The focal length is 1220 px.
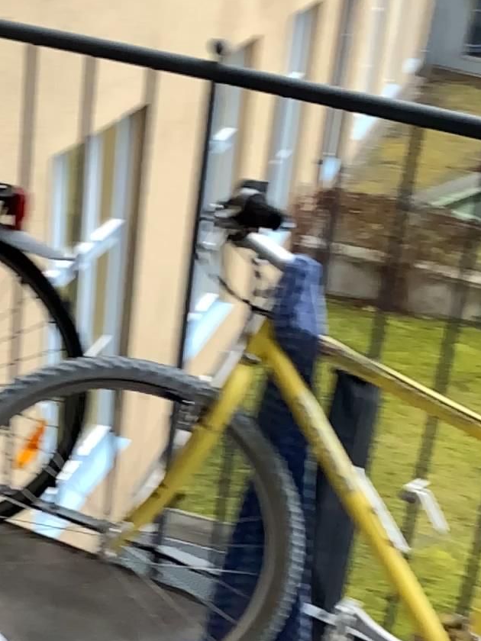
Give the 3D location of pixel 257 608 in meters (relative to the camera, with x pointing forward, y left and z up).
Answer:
(2.12, -0.03, -0.51)

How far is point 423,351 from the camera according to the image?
6.21 feet

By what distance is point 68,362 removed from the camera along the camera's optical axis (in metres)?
2.03

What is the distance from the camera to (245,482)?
206 cm

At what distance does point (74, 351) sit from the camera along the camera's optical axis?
7.10 feet

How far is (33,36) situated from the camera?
88.2 inches

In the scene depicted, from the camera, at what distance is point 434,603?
1.89 meters

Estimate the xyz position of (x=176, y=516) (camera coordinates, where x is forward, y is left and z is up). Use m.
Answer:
(2.05, 0.11, -0.33)

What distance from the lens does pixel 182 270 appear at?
223cm

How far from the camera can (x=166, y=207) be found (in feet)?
7.44

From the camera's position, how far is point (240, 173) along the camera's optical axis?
213 centimetres

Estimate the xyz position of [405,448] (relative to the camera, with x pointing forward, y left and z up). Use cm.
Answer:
(189, -26, -20)
